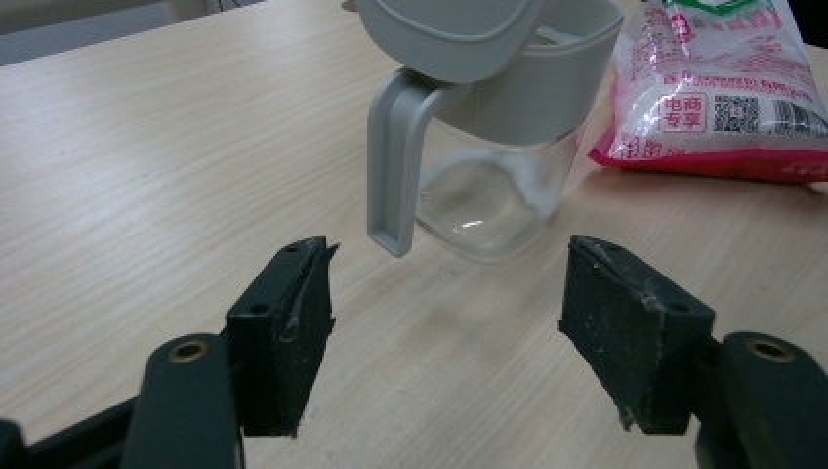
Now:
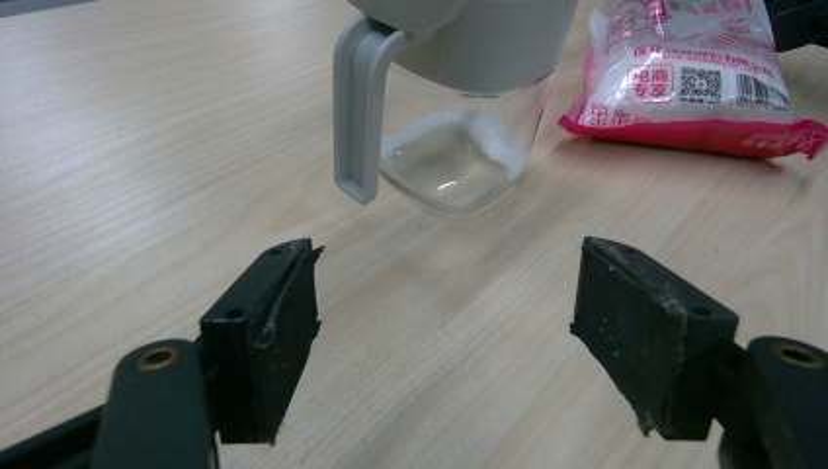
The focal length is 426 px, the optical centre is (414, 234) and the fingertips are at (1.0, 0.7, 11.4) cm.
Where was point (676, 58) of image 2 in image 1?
[709, 85]
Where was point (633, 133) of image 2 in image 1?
[666, 164]
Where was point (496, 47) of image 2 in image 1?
[534, 101]
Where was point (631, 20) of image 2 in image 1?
[658, 45]
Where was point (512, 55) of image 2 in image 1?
[549, 108]
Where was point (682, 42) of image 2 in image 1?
[711, 63]
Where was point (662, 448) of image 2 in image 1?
out of view
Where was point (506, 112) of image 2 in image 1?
[541, 160]
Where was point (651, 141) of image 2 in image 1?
[684, 170]
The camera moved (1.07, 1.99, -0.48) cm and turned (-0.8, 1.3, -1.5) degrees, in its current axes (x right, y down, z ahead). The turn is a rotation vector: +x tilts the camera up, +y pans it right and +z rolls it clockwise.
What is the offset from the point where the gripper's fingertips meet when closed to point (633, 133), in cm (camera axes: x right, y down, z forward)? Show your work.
In image 1: (666, 164)
Lens distortion: small
With the camera's turn undone = (666, 164) rotated by (0.8, -1.3, 1.5) degrees = (655, 165)
Parallax in y = 165 - 133 = 32 px
Pixels from centre = 165 - 234 = -69 px
Depth = (focal length * move down - pixels from centre * move ahead) / parallax = (426 * 1.99 - (-69) * (-0.48)) / 32 = (847.74 - 33.12) / 32 = 814.62 / 32 = 25.5 cm
Right of the camera ~ 13.3 cm
Down from the camera ~ -6.1 cm
Offset = (right, down, depth) - fingertips = (13.3, -6.1, 25.5) - (1.0, 0.7, 11.4) = (12.3, -6.8, 14.1) cm
Is that point where the fingertips would close? no
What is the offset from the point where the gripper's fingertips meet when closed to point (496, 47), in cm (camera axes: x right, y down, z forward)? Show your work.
In image 1: (534, 101)
Lens distortion: small
With the camera's turn undone = (534, 101) rotated by (0.8, -1.3, 1.5) degrees = (528, 98)
Parallax in y = 98 - 47 = 51 px
Pixels from centre = 98 - 234 = -136 px
Depth = (focal length * move down - pixels from centre * move ahead) / parallax = (426 * 1.99 - (-136) * (-0.48)) / 51 = (847.74 - 65.28) / 51 = 782.46 / 51 = 15.3 cm
Right of the camera = (x - centre x) * depth / focal length = (496 - 414) * 15.3 / 426 = 2.9 cm
Down from the camera = (y - centre y) * depth / focal length = (47 - 234) * 15.3 / 426 = -6.7 cm
Offset = (right, down, depth) - fingertips = (2.9, -6.7, 15.3) - (1.0, 0.7, 11.4) = (1.9, -7.4, 3.9) cm
Is that point where the fingertips would close? no
